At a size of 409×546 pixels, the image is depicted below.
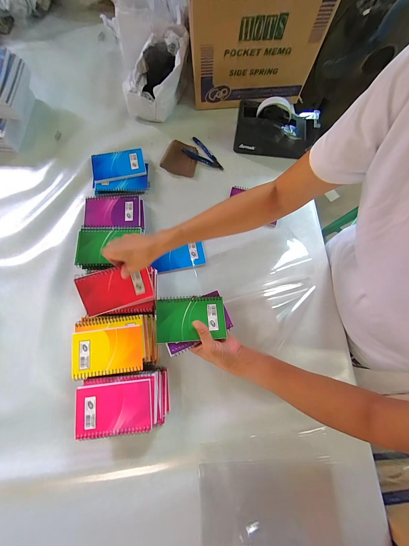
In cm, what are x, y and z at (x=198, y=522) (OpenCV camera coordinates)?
(-1.1, 44.9, 39.7)

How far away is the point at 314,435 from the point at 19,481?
563mm

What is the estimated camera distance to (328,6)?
1.503 ft

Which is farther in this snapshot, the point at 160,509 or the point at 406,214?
the point at 160,509

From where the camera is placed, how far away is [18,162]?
60.3 cm

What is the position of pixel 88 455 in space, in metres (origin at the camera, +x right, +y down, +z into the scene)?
(-0.220, 0.346, 0.419)

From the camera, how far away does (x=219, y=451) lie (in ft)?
1.402

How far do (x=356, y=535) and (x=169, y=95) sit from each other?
40.86 inches

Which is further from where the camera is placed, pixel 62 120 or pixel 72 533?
pixel 62 120

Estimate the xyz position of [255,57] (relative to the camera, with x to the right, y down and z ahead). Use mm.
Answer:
(123, -524, 538)

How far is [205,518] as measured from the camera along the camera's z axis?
15.70 inches

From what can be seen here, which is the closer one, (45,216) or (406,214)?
(406,214)

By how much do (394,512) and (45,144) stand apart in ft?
3.878

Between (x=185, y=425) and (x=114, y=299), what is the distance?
0.285m

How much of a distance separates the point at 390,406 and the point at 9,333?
27.86 inches

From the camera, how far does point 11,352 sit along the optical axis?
47.9 cm

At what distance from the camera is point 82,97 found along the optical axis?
646mm

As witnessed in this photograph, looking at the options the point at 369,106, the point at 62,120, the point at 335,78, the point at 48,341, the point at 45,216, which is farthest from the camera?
the point at 335,78

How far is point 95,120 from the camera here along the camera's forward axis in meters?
0.639

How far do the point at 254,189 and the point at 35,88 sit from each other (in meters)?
0.738

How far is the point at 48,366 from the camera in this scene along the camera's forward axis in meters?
0.472

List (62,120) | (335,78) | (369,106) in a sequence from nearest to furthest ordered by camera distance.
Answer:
(369,106) < (62,120) < (335,78)

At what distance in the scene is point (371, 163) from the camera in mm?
250
